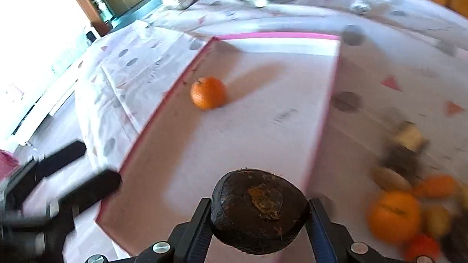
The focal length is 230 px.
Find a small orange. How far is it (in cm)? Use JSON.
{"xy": [208, 93], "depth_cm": 24.4}
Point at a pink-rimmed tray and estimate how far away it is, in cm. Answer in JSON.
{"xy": [277, 130], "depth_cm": 22.9}
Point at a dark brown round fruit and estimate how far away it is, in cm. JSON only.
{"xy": [259, 210], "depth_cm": 9.7}
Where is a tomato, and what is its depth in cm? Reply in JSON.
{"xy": [422, 248], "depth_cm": 12.5}
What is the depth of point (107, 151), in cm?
29.3
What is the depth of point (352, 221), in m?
0.169
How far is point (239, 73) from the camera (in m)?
0.295
